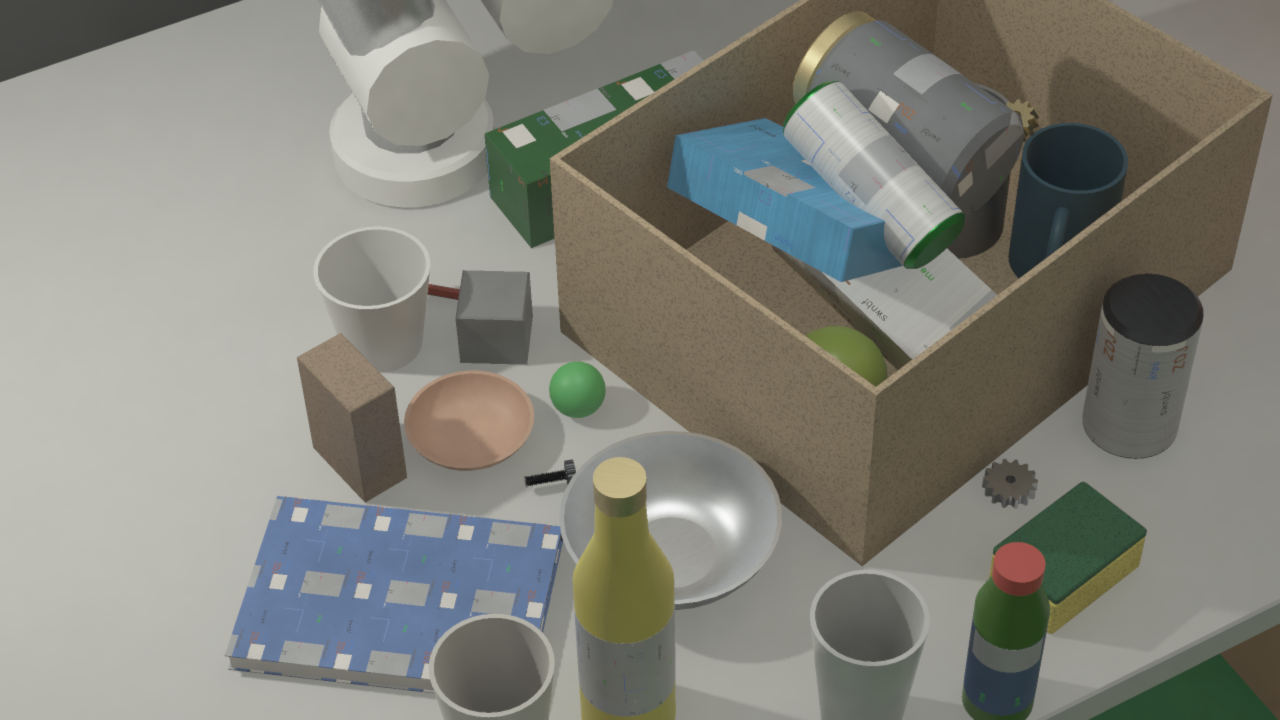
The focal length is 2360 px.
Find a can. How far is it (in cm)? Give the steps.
Pixel: (1141, 365)
Edge pixels: (1120, 456), (1160, 275)
Size in the image = √((1160 - 1120)² + (456 - 275)²) = 185 px
True size ≈ 13.2 cm
Depth = focal length × true size / size in the image = 2360 × 13.2 / 185 = 168.4 cm
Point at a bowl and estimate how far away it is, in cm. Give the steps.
Pixel: (469, 420)
Edge pixels: (404, 421), (533, 421)
Size in the image = 533 - 404 = 129 px
True size ≈ 9.0 cm
Depth = focal length × true size / size in the image = 2360 × 9.0 / 129 = 164.7 cm
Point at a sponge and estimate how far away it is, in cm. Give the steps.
Pixel: (1081, 550)
Edge pixels: (1038, 515), (1101, 595)
Size in the image = √((1101 - 1038)² + (595 - 515)²) = 102 px
True size ≈ 6.5 cm
Depth = focal length × true size / size in the image = 2360 × 6.5 / 102 = 150.4 cm
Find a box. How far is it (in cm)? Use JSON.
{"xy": [778, 198], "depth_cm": 158.9}
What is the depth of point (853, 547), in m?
1.564
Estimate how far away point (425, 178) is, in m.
1.788
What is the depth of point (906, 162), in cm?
157.3
